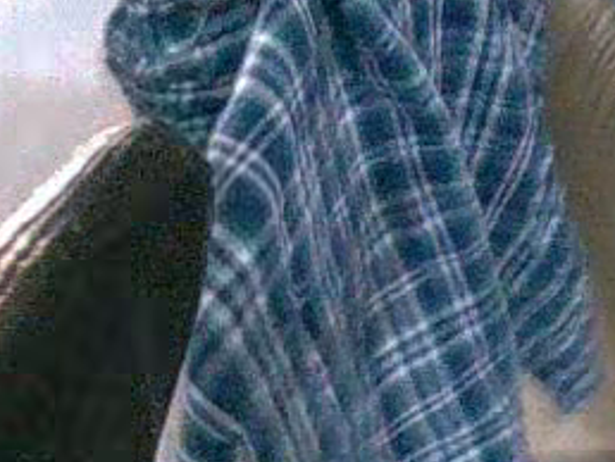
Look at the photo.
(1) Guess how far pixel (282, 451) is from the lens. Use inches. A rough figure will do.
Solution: The distance between the lens and pixel (282, 451) is 9 inches.
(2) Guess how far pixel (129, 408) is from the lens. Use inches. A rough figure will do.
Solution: The distance between the lens and pixel (129, 408) is 3 inches.
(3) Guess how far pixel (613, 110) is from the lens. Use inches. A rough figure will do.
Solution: The distance between the lens and pixel (613, 110) is 32 inches.
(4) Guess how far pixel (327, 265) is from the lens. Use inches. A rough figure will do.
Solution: The distance between the lens and pixel (327, 265) is 9 inches.
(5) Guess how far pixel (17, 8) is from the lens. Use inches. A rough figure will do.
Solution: The distance between the lens and pixel (17, 8) is 12 inches.
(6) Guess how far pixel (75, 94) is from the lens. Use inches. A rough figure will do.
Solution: The distance between the lens and pixel (75, 94) is 12 inches.
